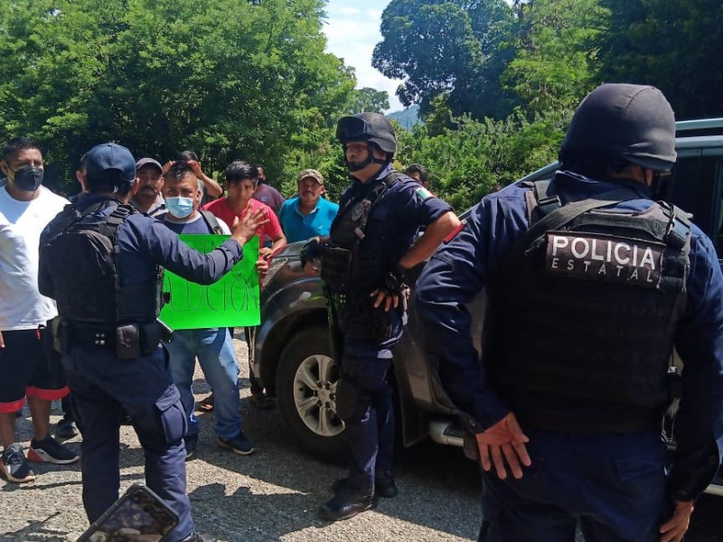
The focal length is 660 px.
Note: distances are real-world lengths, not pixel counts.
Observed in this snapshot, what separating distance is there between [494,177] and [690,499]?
12.7 metres

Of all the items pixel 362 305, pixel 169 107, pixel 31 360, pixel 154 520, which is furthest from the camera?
pixel 169 107

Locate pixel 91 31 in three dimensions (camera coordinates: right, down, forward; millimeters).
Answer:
(-7285, -6480, 17781)

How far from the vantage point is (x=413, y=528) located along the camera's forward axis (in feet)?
10.5

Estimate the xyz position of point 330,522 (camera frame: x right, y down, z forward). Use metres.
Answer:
(-0.15, 1.25, 3.27)

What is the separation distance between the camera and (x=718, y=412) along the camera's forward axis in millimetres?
1693

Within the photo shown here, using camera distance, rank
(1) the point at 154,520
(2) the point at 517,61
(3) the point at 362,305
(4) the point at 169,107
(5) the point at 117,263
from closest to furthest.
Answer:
(1) the point at 154,520 < (5) the point at 117,263 < (3) the point at 362,305 < (4) the point at 169,107 < (2) the point at 517,61

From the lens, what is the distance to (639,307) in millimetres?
1590

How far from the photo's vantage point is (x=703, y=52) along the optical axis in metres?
12.6

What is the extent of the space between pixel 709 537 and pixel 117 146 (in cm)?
328

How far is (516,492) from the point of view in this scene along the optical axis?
1.71 metres

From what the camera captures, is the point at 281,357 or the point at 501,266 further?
the point at 281,357

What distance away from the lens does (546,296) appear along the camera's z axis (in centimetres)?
162

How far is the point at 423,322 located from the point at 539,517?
0.58 m

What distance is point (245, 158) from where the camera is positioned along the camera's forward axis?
17.2m

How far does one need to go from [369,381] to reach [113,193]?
4.83 feet

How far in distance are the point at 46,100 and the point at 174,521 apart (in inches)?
705

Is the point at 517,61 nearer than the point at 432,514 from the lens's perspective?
No

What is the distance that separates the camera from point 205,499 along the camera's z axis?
11.6 ft

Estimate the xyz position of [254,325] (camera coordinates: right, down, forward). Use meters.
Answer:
(-0.67, 0.34, 4.10)

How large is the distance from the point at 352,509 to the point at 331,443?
62 cm

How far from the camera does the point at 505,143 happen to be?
1430cm

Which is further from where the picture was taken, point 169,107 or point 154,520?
point 169,107
